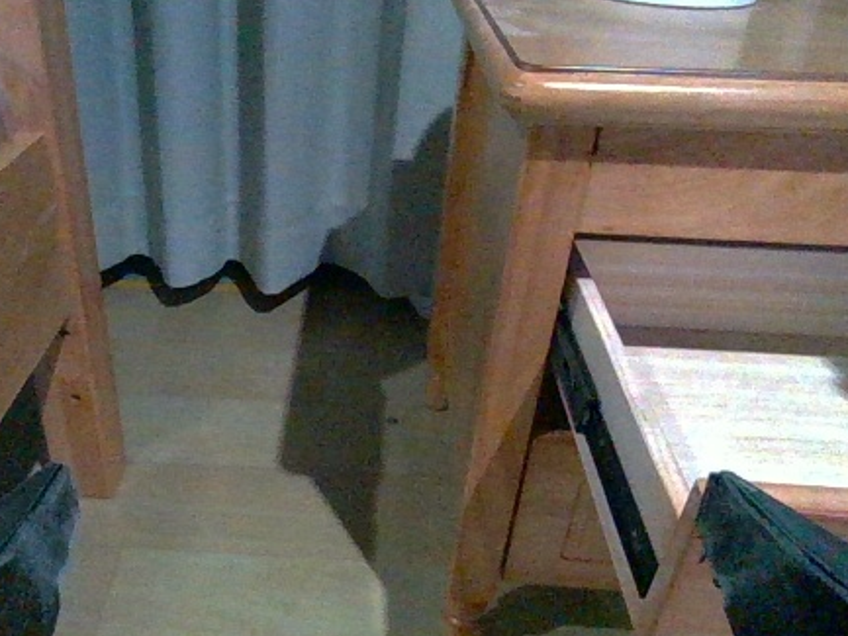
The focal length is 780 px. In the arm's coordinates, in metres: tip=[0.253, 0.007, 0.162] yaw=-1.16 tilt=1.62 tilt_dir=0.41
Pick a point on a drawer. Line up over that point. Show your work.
Drawer: at (747, 421)
Spot straight below the gripper: below the picture
Gap right in the picture ≈ 0.218 m
Gap up in the picture ≈ 0.253 m
Picture right, in the arm's axes = (cos(yaw), sin(yaw)) = (cos(-1.16), sin(-1.16)) = (0.399, -0.917)
Picture up, in the arm's axes = (-sin(yaw), cos(yaw)) = (0.917, 0.399)
Move = gap right × picture right + gap up × picture up = 0.218 × (0.399, -0.917) + 0.253 × (0.917, 0.399) = (0.319, -0.099) m
Target = tip + move = (0.253, 0.007) + (0.319, -0.099) = (0.572, -0.092) m
Length of the move = √(0.319² + (-0.099)²) = 0.334 m
Lined up before the move (within 0.02 m)? 0.334 ≥ 0.02, so no
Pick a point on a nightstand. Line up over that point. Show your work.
Nightstand: at (531, 245)
Spot straight below the gripper: below the picture
Gap right in the picture ≈ 0.117 m
Gap up in the picture ≈ 0.337 m
Picture right, in the arm's axes = (cos(yaw), sin(yaw)) = (cos(-1.16), sin(-1.16)) = (0.399, -0.917)
Picture up, in the arm's axes = (-sin(yaw), cos(yaw)) = (0.917, 0.399)
Move = gap right × picture right + gap up × picture up = 0.117 × (0.399, -0.917) + 0.337 × (0.917, 0.399) = (0.356, 0.027) m
Target = tip + move = (0.253, 0.007) + (0.356, 0.027) = (0.609, 0.034) m
Length of the move = √(0.356² + 0.027²) = 0.357 m
Lined up before the move (within 0.02 m)? 0.357 ≥ 0.02, so no
